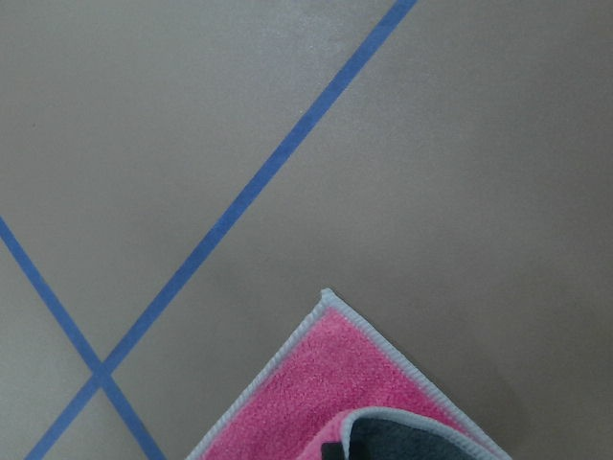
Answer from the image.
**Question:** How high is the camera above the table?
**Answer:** The camera is at 9.1 in.

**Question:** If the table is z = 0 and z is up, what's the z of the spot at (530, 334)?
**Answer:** Its height is 0.0 in.

